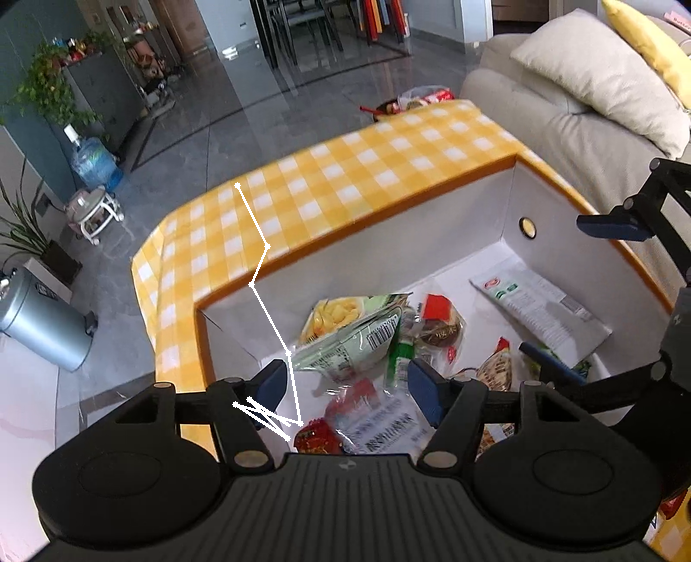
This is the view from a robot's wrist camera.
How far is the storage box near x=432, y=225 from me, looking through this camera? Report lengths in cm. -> About 25.8 centimeters.
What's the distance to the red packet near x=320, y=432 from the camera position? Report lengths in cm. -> About 22.9 centimeters.
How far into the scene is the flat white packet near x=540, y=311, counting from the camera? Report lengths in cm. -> About 23.7 centimeters.
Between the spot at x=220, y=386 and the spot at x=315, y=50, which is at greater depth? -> The spot at x=315, y=50.
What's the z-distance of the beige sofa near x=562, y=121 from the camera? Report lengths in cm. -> About 47.0 centimeters.
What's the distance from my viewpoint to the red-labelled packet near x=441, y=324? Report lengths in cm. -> About 24.5 centimeters.
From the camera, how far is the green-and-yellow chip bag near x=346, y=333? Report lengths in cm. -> About 22.1 centimeters.
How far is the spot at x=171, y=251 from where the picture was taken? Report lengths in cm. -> About 43.7 centimeters.
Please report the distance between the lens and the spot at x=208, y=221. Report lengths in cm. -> About 45.3 centimeters.
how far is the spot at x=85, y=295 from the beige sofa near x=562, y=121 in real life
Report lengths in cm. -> About 176.5 centimeters.
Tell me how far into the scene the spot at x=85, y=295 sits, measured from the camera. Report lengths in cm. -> About 110.4 centimeters.
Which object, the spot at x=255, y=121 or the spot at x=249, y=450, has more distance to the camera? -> The spot at x=255, y=121.
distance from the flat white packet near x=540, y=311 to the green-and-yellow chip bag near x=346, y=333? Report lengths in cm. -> About 16.5 centimeters.
